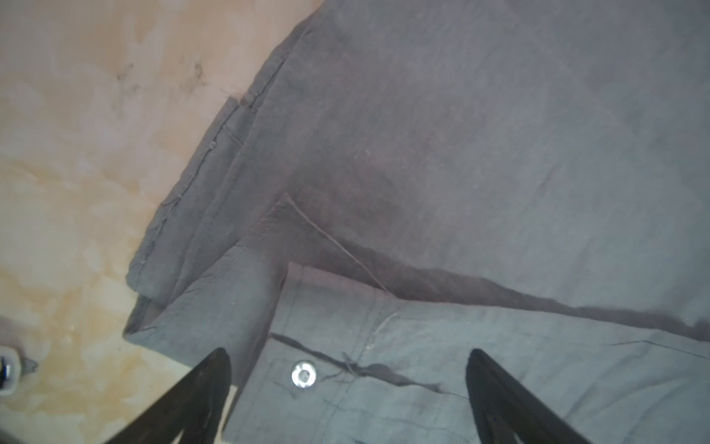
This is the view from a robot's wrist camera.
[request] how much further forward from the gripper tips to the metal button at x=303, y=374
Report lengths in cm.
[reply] Roughly 2.8 cm.
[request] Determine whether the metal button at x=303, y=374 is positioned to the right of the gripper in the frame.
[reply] No.
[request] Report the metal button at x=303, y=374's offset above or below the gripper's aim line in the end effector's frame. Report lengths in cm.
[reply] Down 4.6 cm.
